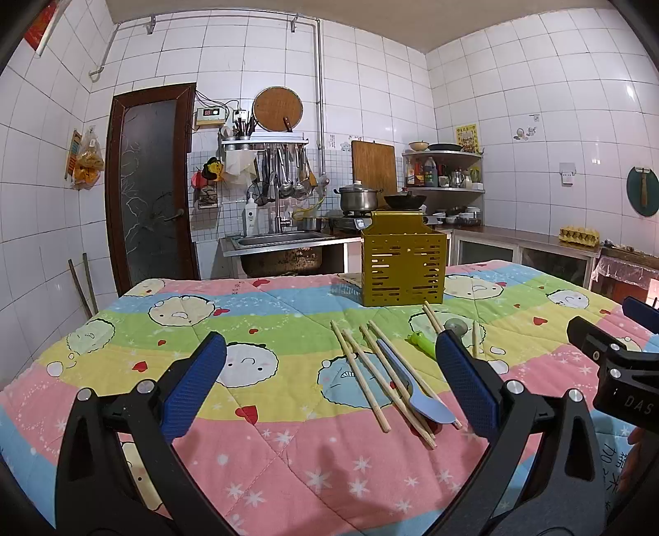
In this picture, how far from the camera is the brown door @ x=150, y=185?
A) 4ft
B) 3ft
A)
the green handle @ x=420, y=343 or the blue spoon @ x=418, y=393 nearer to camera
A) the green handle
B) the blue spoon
B)
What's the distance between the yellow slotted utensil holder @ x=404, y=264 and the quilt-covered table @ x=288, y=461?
1ft.
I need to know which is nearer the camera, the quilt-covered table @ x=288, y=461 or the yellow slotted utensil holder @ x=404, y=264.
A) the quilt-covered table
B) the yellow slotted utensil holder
A)
